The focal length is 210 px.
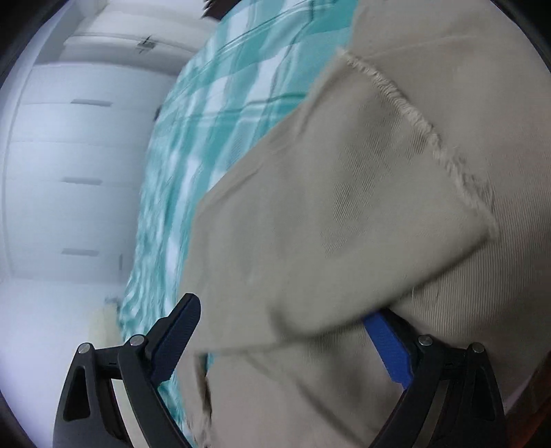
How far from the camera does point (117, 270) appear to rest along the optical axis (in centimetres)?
186.4

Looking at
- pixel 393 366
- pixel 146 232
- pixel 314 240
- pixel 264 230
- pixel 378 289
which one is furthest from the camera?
pixel 146 232

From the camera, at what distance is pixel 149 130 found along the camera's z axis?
1591 mm

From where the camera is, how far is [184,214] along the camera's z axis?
0.377 metres

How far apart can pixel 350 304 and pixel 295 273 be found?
1.77 inches

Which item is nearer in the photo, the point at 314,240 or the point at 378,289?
the point at 378,289

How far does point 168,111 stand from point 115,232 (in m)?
1.592

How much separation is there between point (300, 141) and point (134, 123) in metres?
2.173

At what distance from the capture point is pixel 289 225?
5.59 inches

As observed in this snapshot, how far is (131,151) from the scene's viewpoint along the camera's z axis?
156.2 centimetres

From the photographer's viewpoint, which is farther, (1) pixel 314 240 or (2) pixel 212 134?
(2) pixel 212 134

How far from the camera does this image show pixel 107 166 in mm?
1465

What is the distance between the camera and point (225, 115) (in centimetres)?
27.8

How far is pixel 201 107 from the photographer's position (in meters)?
0.373

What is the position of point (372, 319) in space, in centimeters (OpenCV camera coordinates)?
(4.7, 4.1, 9.2)

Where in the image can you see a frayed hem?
[426,130]

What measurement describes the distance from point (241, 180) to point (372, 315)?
0.155 metres

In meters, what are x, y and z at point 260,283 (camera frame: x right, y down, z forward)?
(-0.014, 0.037, 0.162)
